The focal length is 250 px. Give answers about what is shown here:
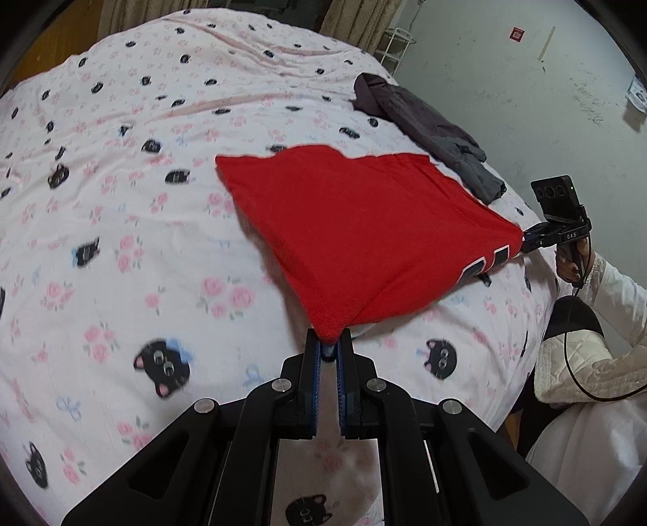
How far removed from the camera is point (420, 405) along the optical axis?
69mm

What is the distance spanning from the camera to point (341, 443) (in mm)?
111

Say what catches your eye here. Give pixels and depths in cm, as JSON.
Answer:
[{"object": "red sweater", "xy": [364, 231], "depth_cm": 18.0}, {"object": "bed", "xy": [121, 243], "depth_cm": 13.5}]

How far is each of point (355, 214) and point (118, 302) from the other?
0.182 m

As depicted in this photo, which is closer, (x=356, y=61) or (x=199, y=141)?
(x=199, y=141)

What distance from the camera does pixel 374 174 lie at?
256mm

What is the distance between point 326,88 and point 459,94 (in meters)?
1.336

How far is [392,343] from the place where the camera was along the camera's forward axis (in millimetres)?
153

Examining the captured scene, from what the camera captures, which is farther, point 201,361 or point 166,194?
point 166,194

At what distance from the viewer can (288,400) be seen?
2.83 inches

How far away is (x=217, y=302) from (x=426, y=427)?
0.121m

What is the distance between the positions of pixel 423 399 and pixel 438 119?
679mm

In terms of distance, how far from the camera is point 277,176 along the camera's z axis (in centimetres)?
21.0

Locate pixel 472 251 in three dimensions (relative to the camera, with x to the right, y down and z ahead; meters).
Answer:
(0.138, -0.020, 0.200)

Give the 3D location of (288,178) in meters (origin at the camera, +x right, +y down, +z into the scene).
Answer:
(-0.032, -0.085, 0.209)

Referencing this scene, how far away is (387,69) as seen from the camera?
5.159ft

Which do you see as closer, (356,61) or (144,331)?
(144,331)

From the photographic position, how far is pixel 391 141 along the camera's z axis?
16.60 inches
